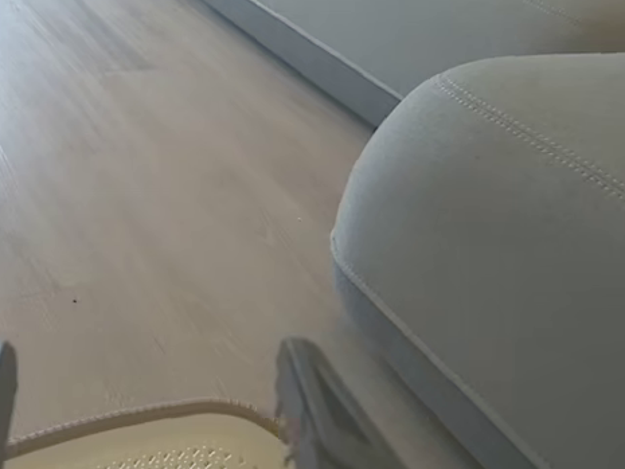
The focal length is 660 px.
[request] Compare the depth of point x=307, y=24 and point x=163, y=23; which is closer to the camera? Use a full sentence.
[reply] Comparing how far point x=307, y=24 and point x=163, y=23 are from the camera, the nearer is point x=307, y=24.
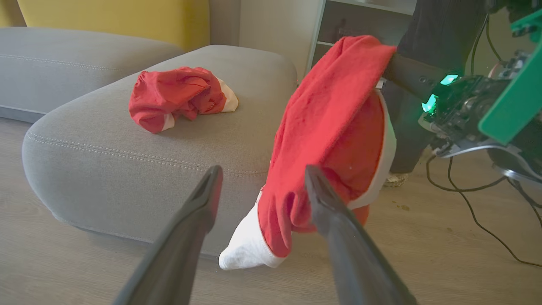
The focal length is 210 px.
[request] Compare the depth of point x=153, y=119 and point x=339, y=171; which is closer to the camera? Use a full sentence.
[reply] Comparing how far point x=153, y=119 and point x=339, y=171 are from the camera, the nearer is point x=339, y=171.
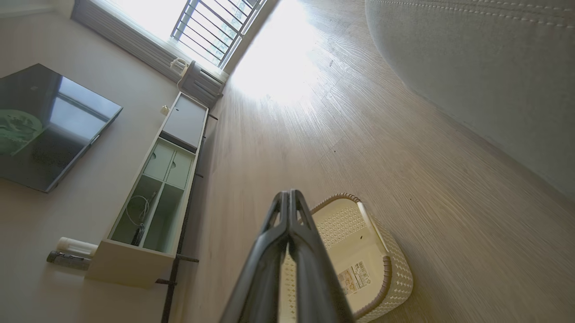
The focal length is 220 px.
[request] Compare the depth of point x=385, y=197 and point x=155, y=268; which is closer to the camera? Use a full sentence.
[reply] Comparing how far point x=385, y=197 and point x=155, y=268 are from the camera, the nearer is point x=385, y=197.
